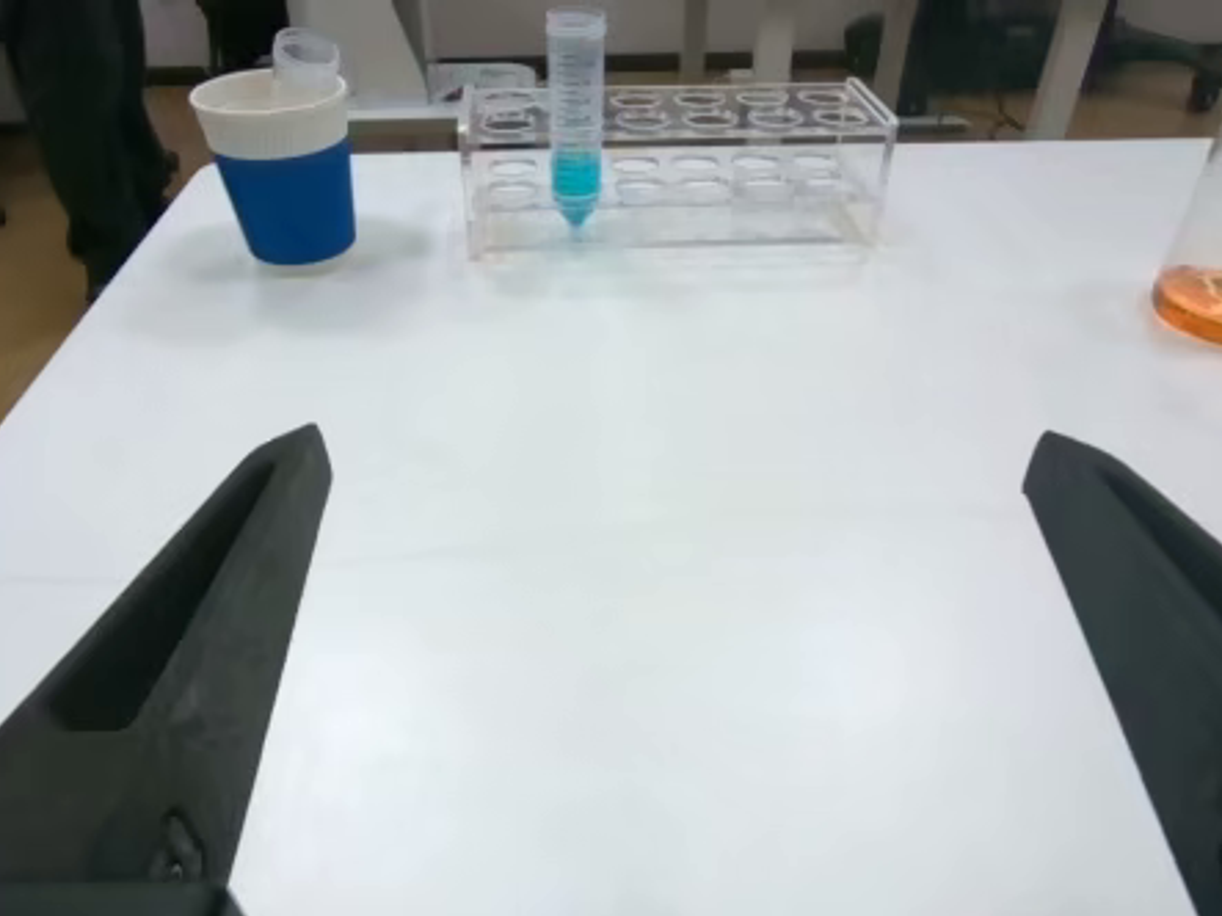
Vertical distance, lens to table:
236 millimeters
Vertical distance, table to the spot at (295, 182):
53 millimeters
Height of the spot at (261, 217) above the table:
34 millimeters
